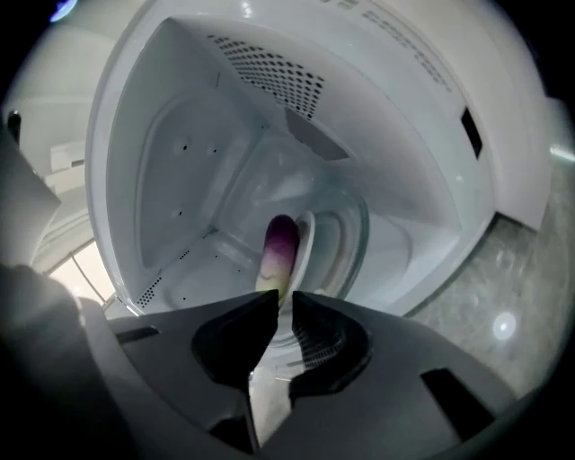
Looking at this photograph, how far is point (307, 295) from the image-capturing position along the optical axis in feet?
0.291
